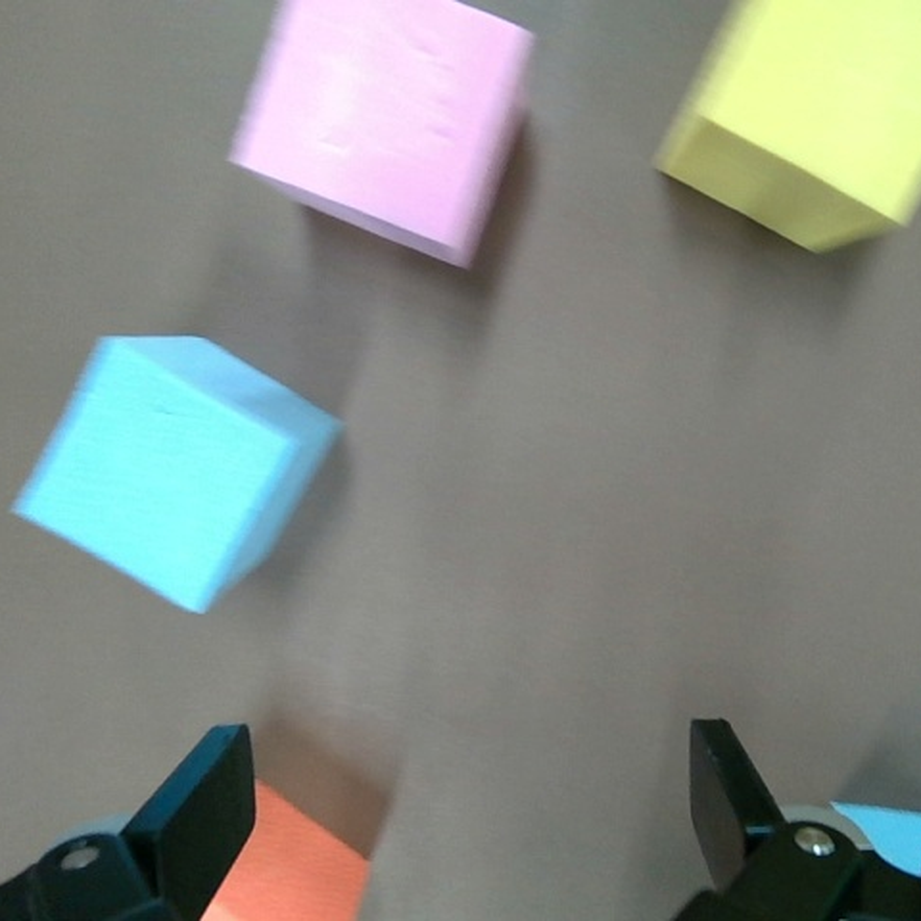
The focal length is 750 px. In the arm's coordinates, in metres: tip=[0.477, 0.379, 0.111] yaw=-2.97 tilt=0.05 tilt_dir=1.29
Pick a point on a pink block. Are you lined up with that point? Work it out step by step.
Pink block: at (386, 106)
Where the gripper would land: (494, 575)
Error right in the image ≈ -0.023 m
Error up in the image ≈ 0.148 m
Image right, in the arm's axes = (cos(yaw), sin(yaw)) = (cos(-2.97), sin(-2.97)) = (-0.985, -0.171)
Image up, in the arm's axes = (-sin(yaw), cos(yaw)) = (0.171, -0.985)
Move = error right × image right + error up × image up = -0.023 × (-0.985, -0.171) + 0.148 × (0.171, -0.985) = (0.048, -0.142) m
New position = tip + move = (0.477, 0.379) + (0.048, -0.142) = (0.525, 0.237) m
Length of the move = √(0.048² + (-0.142)²) = 0.150 m
Lined up (within 0.02 m)? 0.150 ≥ 0.02, so no
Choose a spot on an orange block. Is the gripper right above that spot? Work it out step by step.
Orange block: at (292, 873)
Where the gripper would land: (494, 575)
Error right in the image ≈ -0.073 m
Error up in the image ≈ -0.100 m
Image right, in the arm's axes = (cos(yaw), sin(yaw)) = (cos(-2.97), sin(-2.97)) = (-0.985, -0.171)
Image up, in the arm's axes = (-sin(yaw), cos(yaw)) = (0.171, -0.985)
Move = error right × image right + error up × image up = -0.073 × (-0.985, -0.171) + (-0.100) × (0.171, -0.985) = (0.055, 0.111) m
New position = tip + move = (0.477, 0.379) + (0.055, 0.111) = (0.532, 0.490) m
Length of the move = √(0.055² + 0.111²) = 0.124 m
Lined up (within 0.02 m)? 0.124 ≥ 0.02, so no
